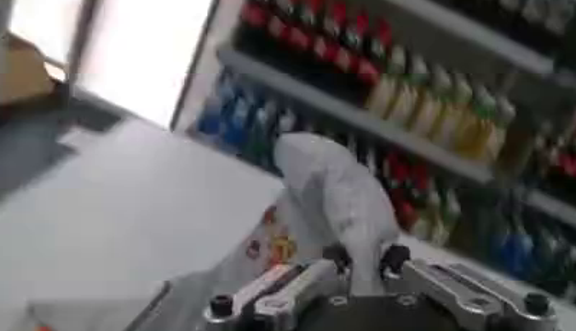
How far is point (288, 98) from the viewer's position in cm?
157.1

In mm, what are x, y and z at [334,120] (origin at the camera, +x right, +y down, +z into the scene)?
(160, -153, 1588)

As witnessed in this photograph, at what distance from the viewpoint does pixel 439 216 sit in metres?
1.459

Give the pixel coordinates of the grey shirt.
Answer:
[333, 186]

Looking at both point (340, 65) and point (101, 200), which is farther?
point (340, 65)

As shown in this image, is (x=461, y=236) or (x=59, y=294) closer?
(x=59, y=294)

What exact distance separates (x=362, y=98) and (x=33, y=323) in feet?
3.801

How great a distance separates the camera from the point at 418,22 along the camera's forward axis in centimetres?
156.3

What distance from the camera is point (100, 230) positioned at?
444mm

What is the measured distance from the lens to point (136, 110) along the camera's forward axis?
2.155m

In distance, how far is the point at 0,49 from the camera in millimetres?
1051

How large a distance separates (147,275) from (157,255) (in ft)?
0.091

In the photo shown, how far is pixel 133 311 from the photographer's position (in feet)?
1.230

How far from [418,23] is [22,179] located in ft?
4.676

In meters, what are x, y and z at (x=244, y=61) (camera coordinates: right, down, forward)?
(-0.121, -0.296, 1.349)

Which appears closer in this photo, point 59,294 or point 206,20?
point 59,294

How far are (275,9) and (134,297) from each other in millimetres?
1073

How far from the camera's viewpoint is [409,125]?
1380 millimetres
